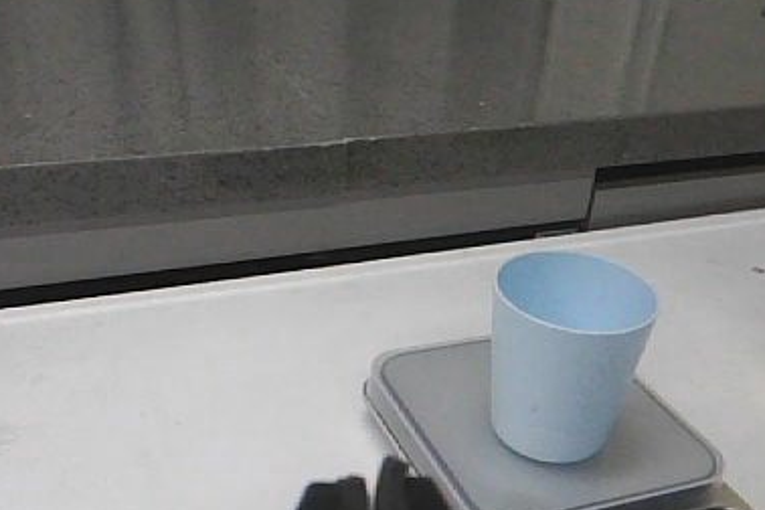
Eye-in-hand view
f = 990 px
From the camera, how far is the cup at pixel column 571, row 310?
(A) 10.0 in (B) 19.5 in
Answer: B
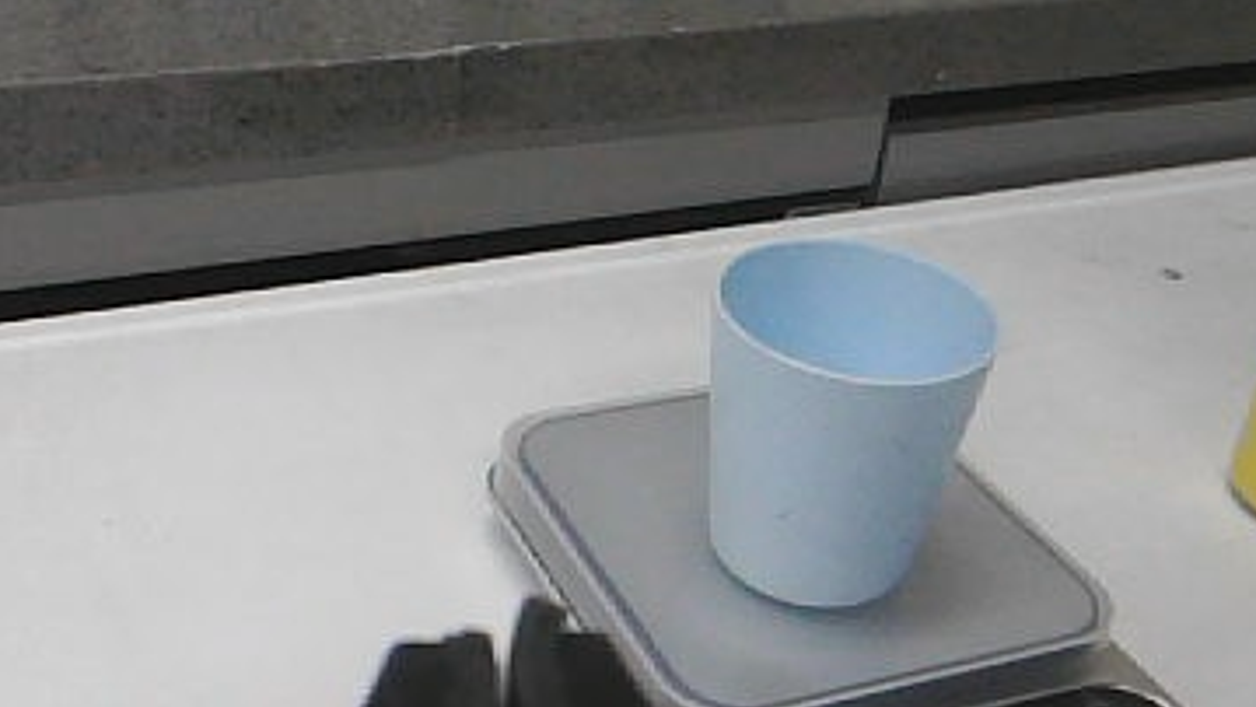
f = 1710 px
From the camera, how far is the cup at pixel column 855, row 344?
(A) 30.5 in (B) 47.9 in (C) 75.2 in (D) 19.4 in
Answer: D
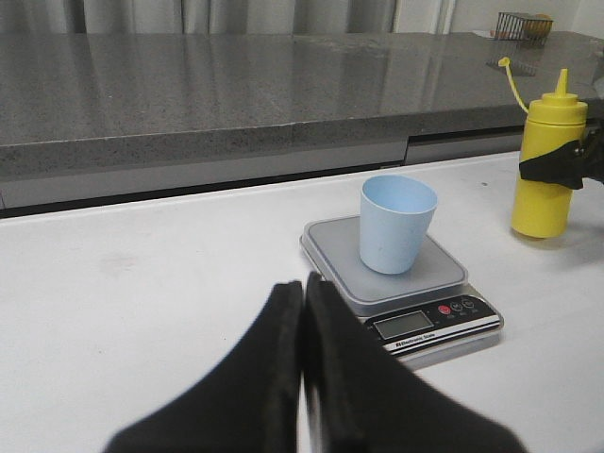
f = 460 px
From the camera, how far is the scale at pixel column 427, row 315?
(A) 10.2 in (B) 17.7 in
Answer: B
